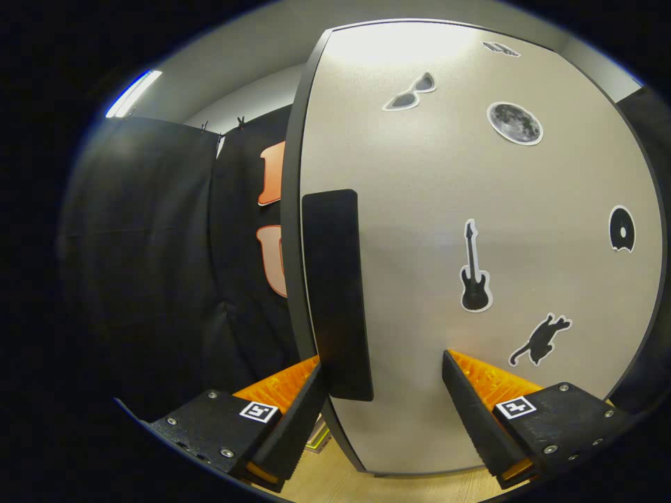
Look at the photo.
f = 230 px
**I want to know how far the pale door seen at [491, 209] is from the camera. In inches, please.**
4.3in

**Find the depth of the surface at [294, 382]. In inches, please.**
4.1in

**When you look at this picture and think about how far things are from the camera, which would you say is nearer, the surface at [231, 371] or the surface at [506, 141]?**
the surface at [506, 141]

**How far do you reckon the surface at [294, 382] is from the pale door seen at [491, 209] (inches)?**
6.2in

**Give the depth of the surface at [265, 272] relative to the camera. In inches, please.**
30.1in

**How far does the camera sit from the surface at [257, 249] (inches)?**
30.4in

